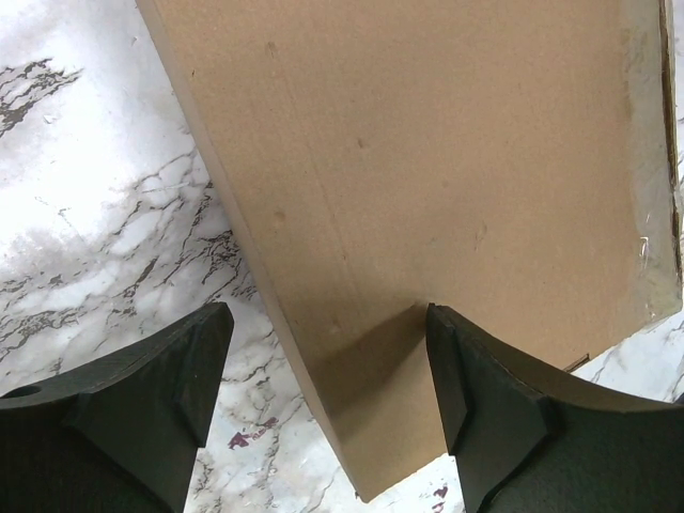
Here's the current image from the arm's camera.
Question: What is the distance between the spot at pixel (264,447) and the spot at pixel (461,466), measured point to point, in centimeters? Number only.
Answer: 13.0

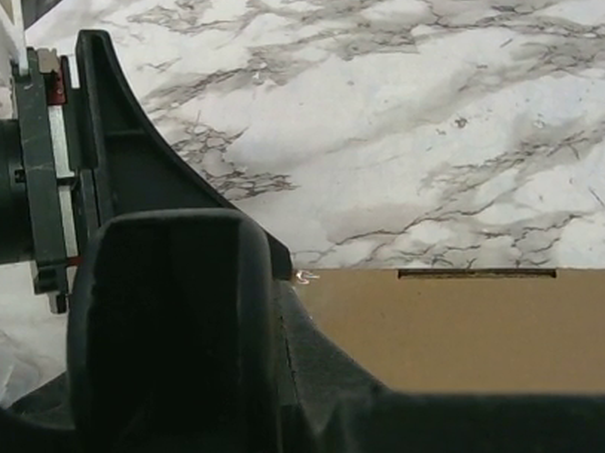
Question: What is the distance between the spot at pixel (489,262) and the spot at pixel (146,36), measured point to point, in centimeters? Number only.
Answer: 30.2

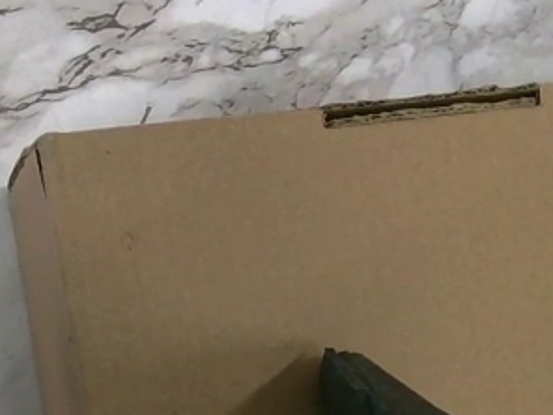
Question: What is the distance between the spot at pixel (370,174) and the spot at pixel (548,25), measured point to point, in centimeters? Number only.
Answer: 15.5

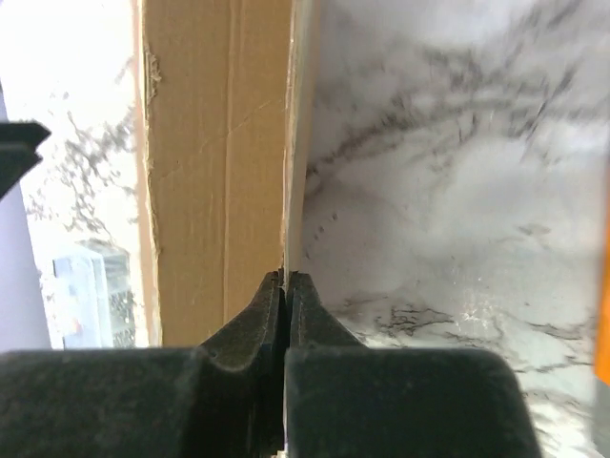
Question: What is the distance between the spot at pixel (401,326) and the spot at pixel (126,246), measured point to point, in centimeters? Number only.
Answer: 37.3

